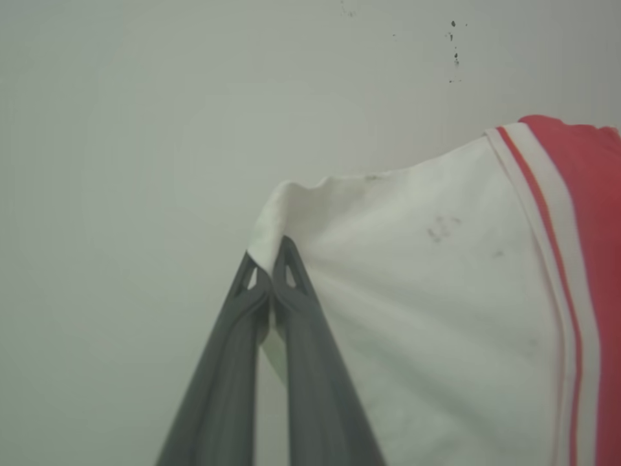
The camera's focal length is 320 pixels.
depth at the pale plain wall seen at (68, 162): 254 millimeters
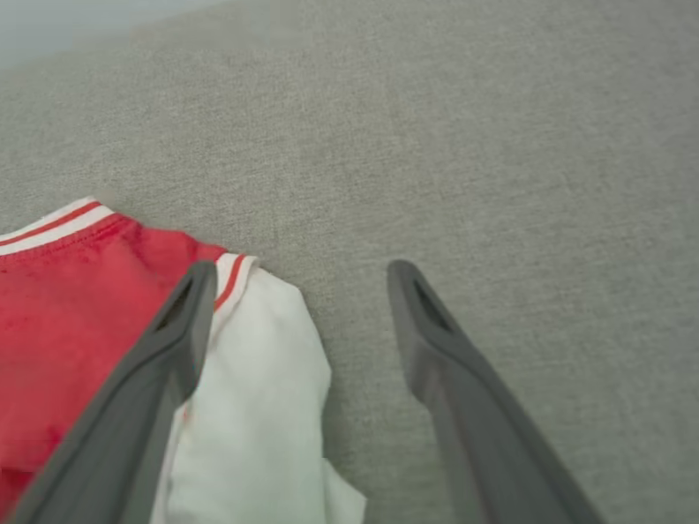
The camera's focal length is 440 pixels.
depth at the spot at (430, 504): 147 millimeters
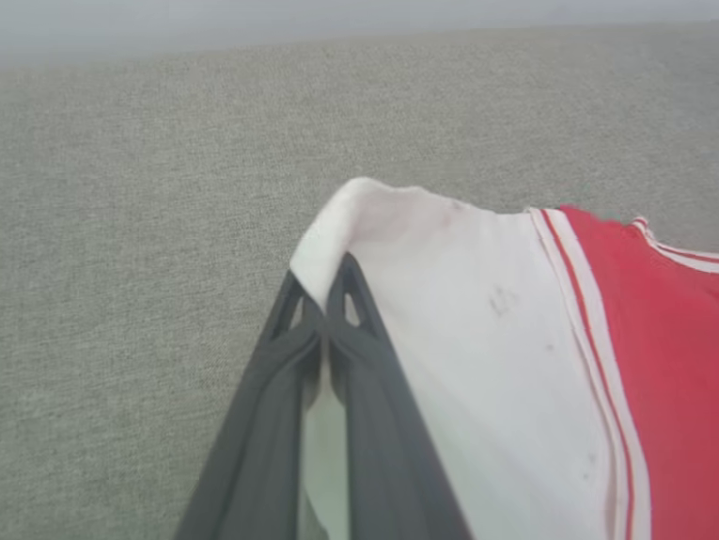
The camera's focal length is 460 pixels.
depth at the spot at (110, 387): 175 millimeters
